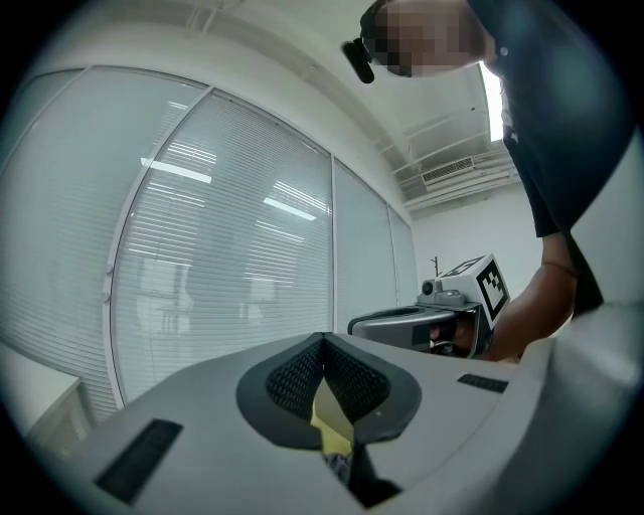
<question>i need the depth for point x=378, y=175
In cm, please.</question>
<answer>190.6 cm or so.</answer>
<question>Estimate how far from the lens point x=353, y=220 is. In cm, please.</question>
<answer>The depth is 126.4 cm.</answer>
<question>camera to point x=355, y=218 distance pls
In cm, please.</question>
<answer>128.8 cm, roughly.</answer>
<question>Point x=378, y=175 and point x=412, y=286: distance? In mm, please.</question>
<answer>~1701 mm</answer>
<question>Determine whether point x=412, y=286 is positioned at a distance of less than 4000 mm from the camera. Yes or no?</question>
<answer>Yes.</answer>
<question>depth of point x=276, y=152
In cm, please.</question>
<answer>Its depth is about 83.1 cm.</answer>
